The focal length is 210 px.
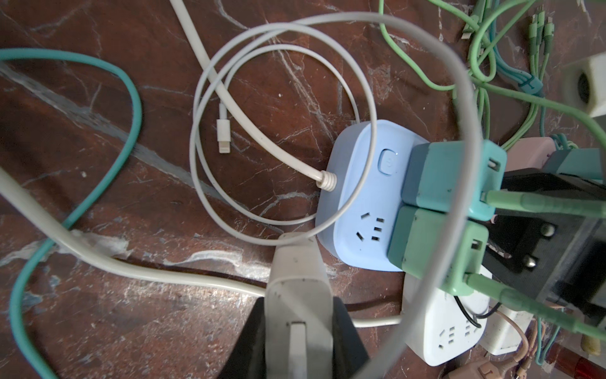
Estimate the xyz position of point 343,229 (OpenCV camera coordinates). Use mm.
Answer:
(28, 25, 139)

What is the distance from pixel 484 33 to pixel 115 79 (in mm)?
300

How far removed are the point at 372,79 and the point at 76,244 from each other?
213 mm

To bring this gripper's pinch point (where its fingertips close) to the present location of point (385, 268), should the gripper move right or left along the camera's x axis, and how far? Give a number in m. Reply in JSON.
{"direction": "right", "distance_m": 0.063}

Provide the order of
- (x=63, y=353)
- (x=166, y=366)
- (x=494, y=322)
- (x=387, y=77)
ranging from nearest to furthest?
(x=63, y=353) < (x=166, y=366) < (x=387, y=77) < (x=494, y=322)

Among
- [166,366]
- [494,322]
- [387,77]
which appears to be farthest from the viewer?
[494,322]

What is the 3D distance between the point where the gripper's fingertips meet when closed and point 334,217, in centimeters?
5.7

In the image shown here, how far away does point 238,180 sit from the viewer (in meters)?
0.142

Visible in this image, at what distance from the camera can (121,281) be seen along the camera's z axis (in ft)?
0.404

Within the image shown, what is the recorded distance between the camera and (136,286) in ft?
0.415

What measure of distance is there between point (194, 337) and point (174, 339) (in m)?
0.011

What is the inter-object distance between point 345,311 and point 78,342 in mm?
151

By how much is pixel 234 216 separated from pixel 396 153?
118 mm

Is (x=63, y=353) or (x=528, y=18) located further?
(x=528, y=18)

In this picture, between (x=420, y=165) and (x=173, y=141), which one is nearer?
(x=173, y=141)

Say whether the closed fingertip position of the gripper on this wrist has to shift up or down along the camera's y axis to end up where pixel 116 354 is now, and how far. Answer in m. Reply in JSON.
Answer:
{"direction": "down", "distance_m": 0.042}

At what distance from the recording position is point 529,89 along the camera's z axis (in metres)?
0.246

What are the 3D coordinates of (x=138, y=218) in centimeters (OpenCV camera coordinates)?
(-9.4, 1.6, 12.3)

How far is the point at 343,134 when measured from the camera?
14.9cm

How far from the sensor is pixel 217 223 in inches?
5.50

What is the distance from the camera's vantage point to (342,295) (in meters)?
0.187

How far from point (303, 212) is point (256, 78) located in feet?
0.306

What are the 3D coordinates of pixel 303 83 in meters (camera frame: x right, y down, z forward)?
(0.002, -0.069, 0.152)

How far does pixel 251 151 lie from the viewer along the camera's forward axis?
0.470 ft

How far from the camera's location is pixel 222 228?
14.1 cm

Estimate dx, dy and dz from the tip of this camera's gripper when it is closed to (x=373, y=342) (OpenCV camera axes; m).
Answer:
(0.071, 0.089, 0.114)

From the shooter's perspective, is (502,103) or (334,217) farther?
(502,103)
